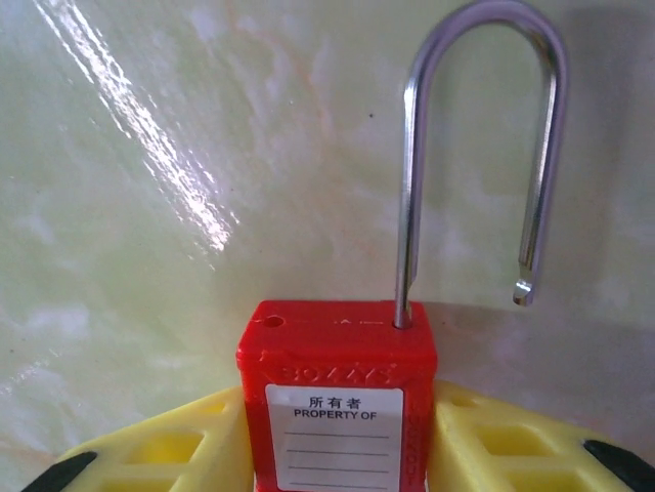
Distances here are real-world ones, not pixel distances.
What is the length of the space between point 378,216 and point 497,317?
0.121 feet

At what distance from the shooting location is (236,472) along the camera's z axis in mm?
68

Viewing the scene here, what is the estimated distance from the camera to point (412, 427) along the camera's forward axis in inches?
3.17

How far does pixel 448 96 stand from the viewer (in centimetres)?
7.4

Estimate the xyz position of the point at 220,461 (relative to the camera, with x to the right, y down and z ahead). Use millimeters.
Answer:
(-18, 35, 64)

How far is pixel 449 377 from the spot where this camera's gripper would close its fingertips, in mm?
29

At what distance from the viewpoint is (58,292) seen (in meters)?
0.10

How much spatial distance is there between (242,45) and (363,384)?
0.224 ft

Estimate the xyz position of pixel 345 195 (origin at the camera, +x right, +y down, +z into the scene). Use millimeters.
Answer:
(3, -11, 83)

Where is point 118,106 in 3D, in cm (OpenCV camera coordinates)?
(-4.3, -2.8, 8.0)

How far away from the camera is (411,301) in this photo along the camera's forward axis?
9.1 cm

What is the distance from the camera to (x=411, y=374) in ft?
0.25

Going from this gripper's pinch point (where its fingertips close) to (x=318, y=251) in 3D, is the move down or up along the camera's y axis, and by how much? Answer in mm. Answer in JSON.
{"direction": "up", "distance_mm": 35}

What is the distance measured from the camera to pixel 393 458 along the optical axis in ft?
0.27

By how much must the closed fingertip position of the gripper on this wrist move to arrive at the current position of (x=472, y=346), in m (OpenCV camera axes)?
(0.032, -0.013, 0.002)

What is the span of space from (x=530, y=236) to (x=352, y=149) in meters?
0.04

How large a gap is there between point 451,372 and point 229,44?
0.288 feet

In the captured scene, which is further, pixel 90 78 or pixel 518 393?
pixel 518 393

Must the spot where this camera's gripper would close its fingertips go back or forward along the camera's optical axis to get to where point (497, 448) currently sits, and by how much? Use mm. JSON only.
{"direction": "back", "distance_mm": 21}

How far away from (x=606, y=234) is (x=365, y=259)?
1.98 inches

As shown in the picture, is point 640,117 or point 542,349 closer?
point 640,117

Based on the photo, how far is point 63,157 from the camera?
0.278 ft

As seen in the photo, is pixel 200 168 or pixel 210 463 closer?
pixel 210 463

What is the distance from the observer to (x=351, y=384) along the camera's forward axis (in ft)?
0.26
